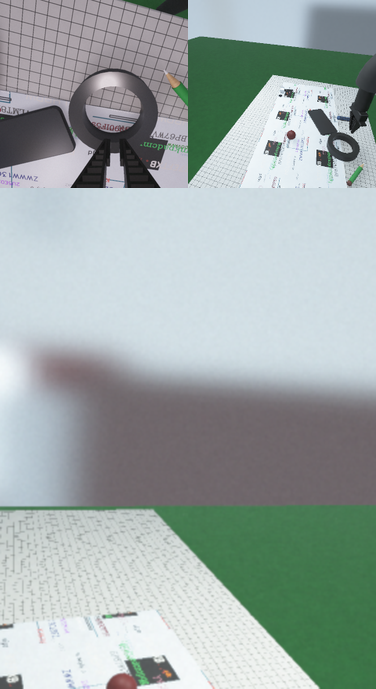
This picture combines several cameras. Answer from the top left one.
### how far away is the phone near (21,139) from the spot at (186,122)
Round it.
23 cm

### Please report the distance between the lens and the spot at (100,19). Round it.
18 cm

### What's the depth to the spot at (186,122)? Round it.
21 cm

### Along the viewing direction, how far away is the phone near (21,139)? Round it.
24 cm

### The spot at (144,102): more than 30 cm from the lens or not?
no

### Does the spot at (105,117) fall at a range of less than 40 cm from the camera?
yes

